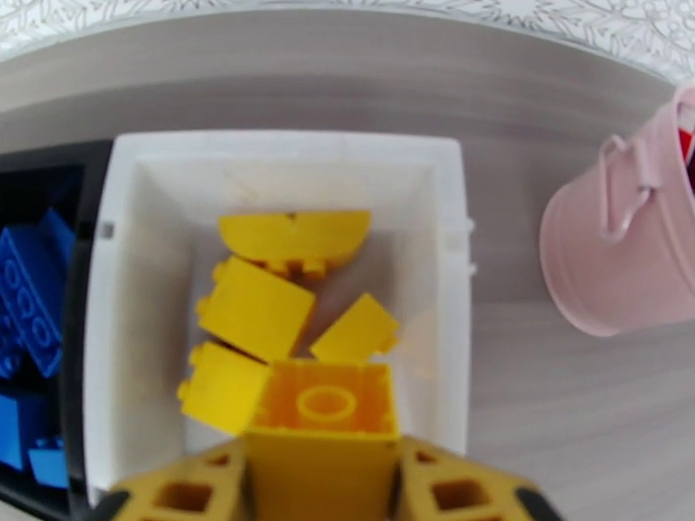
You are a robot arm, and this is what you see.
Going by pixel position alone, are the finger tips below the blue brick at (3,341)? Yes.
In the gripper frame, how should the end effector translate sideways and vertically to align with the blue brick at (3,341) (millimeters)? The gripper should go 168 mm left and 27 mm down.
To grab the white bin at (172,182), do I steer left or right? Looks like left.
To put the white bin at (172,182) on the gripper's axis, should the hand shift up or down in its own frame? In the end effector's frame, the vertical direction toward the white bin at (172,182) is up.
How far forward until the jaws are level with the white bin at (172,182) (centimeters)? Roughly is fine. About 8 cm.
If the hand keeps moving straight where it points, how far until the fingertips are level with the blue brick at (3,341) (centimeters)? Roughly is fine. 6 cm more.
